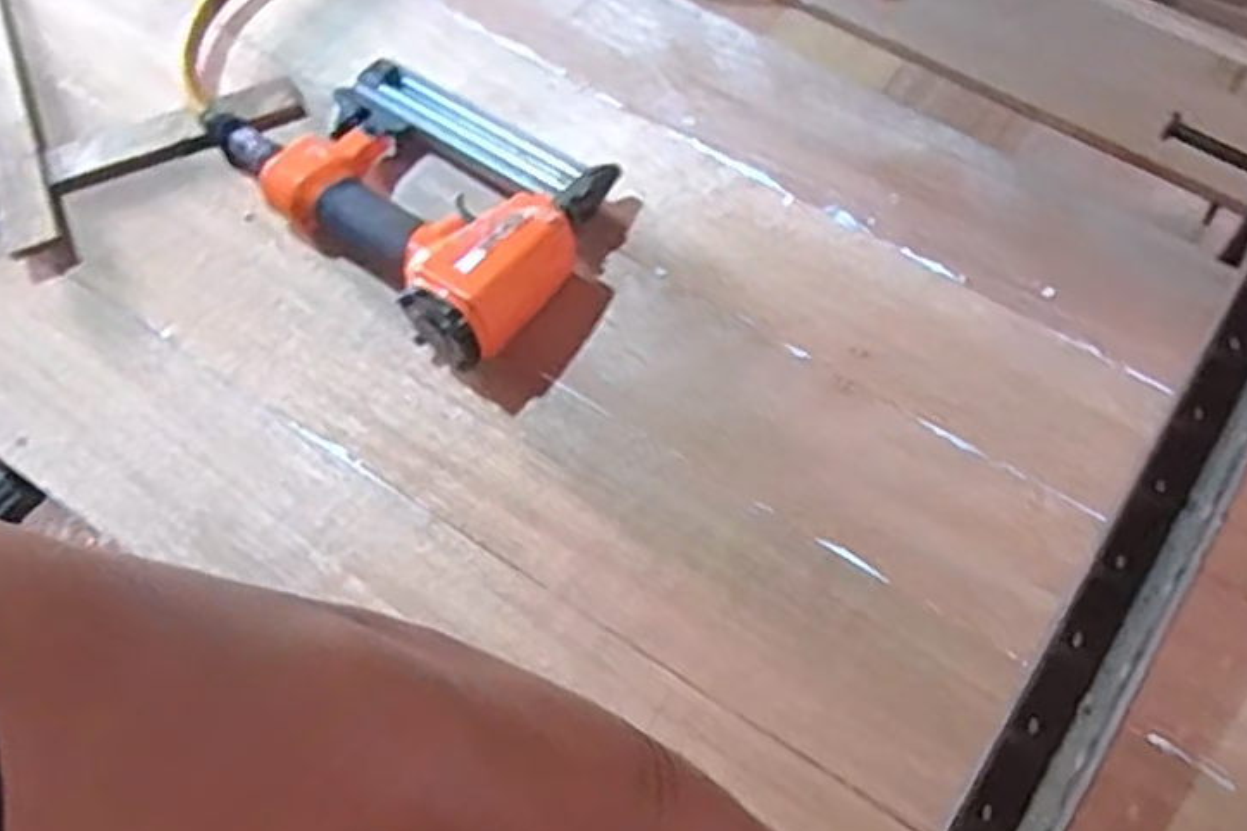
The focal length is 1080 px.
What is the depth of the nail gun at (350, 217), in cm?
71.8
